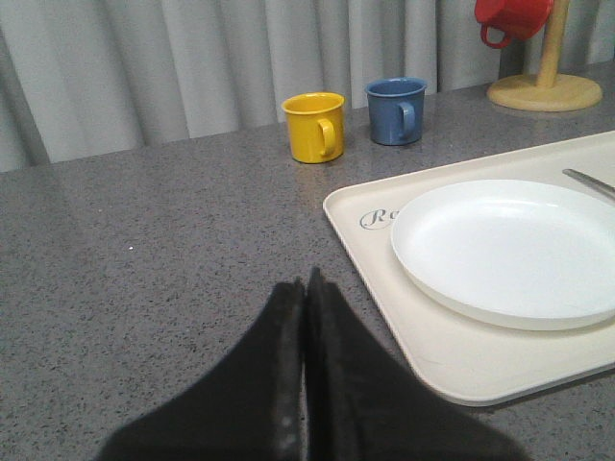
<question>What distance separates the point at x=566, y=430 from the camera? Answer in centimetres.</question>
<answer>25.1 cm.</answer>
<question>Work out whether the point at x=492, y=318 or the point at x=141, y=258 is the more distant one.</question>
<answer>The point at x=141, y=258.</answer>
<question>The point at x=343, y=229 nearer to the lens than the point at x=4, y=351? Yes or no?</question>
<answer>No.</answer>
